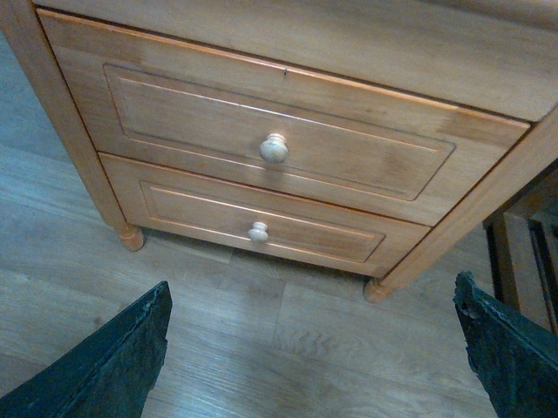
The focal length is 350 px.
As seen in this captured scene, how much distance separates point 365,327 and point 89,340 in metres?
0.545

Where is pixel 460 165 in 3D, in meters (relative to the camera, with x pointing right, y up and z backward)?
(0.156, 0.041, -0.296)

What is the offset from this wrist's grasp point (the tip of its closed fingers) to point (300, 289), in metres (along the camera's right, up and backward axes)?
(0.027, -0.106, -0.483)

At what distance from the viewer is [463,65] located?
8.86 inches

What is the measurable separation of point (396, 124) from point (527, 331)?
0.727ft

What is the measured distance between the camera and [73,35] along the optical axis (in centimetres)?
25.4

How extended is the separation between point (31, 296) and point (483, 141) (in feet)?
2.051

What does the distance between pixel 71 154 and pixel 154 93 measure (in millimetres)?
156

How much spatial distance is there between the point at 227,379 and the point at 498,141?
0.446 meters

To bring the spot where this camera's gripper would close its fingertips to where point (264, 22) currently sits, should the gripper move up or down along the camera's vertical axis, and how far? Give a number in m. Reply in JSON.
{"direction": "up", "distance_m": 0.147}

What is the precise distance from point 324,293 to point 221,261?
182 mm

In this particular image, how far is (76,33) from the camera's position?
25.3 cm

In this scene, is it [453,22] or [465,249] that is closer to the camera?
[453,22]

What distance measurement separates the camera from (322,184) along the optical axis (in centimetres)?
34.5

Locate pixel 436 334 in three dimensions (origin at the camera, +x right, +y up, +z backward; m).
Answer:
(0.260, -0.203, -0.573)

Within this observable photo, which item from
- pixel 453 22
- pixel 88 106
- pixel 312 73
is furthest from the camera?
pixel 88 106

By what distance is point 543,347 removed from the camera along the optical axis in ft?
0.231

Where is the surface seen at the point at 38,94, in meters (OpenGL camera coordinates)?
(-0.218, 0.108, -0.311)

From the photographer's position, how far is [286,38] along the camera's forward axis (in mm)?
230

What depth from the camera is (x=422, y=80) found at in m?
0.238

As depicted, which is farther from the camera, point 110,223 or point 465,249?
point 465,249

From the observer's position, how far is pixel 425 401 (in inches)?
20.34

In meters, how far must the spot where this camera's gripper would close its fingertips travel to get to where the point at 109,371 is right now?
0.053

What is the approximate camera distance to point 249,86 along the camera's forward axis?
0.266 m

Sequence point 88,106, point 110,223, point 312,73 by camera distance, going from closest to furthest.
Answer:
point 312,73 < point 88,106 < point 110,223

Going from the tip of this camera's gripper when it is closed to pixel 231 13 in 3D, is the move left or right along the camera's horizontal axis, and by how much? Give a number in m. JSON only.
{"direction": "left", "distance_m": 0.039}

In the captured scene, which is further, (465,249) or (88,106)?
(465,249)
